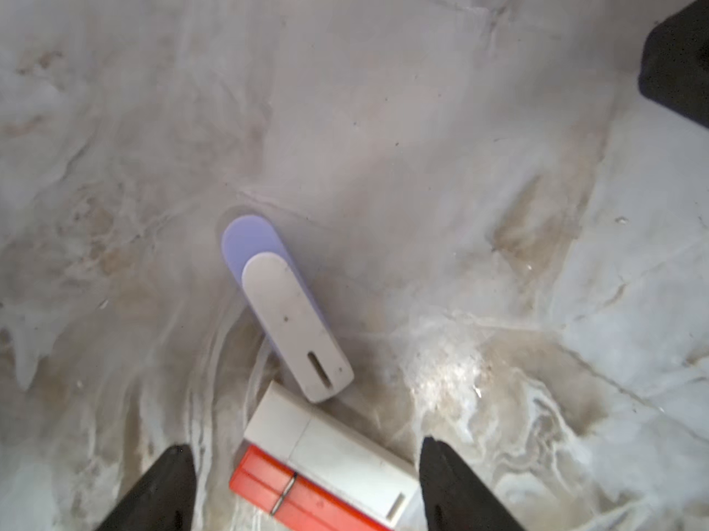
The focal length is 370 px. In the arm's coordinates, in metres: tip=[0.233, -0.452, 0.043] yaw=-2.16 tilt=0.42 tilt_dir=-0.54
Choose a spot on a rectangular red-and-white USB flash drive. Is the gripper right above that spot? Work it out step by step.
Rectangular red-and-white USB flash drive: pixel (317, 474)
Where the gripper would land: (311, 423)
Offset right in the image ≈ 0.001 m
Offset up in the image ≈ -0.015 m
Image right, in the arm's axes = (cos(yaw), sin(yaw)) = (cos(-2.16), sin(-2.16)) = (-0.556, -0.831)
Image up, in the arm's axes = (-sin(yaw), cos(yaw)) = (0.831, -0.556)
Move = offset right × image right + offset up × image up = 0.001 × (-0.556, -0.831) + (-0.015) × (0.831, -0.556) = (-0.013, 0.008) m
Target = tip + move = (0.233, -0.452) + (-0.013, 0.008) = (0.220, -0.444) m
Distance to move = √((-0.013)² + 0.008²) = 0.015 m
Lined up (within 0.02 m)? 0.015 < 0.02, so yes
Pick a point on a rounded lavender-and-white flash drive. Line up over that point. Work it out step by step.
Rounded lavender-and-white flash drive: pixel (283, 310)
Where the gripper would land: (311, 423)
Offset right in the image ≈ -0.009 m
Offset up in the image ≈ 0.031 m
Image right, in the arm's axes = (cos(yaw), sin(yaw)) = (cos(-2.16), sin(-2.16)) = (-0.556, -0.831)
Image up, in the arm's axes = (-sin(yaw), cos(yaw)) = (0.831, -0.556)
Move = offset right × image right + offset up × image up = -0.009 × (-0.556, -0.831) + 0.031 × (0.831, -0.556) = (0.031, -0.010) m
Target = tip + move = (0.233, -0.452) + (0.031, -0.010) = (0.264, -0.462) m
Distance to move = √(0.031² + (-0.010)²) = 0.033 m
Lined up before the move (within 0.02 m)? 0.033 ≥ 0.02, so no
